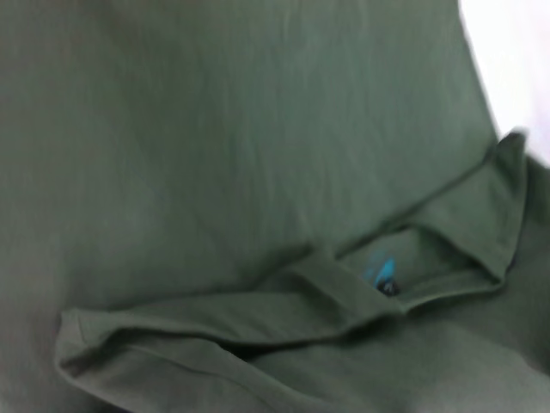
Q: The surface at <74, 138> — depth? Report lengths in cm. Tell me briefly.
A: The surface at <74, 138> has a depth from the camera of 29.8 centimetres.
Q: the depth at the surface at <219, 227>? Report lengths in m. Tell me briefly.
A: The camera is separated from the surface at <219, 227> by 0.343 metres.
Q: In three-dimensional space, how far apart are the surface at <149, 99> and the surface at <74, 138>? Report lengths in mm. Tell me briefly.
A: A string stretched from the surface at <149, 99> to the surface at <74, 138> would measure 56 millimetres.
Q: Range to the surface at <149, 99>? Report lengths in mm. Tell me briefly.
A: In camera coordinates, the surface at <149, 99> has a depth of 331 millimetres.
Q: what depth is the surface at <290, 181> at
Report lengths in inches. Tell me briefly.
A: From where the picture was taken, the surface at <290, 181> is about 15.1 inches away.
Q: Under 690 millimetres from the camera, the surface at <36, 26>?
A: Yes
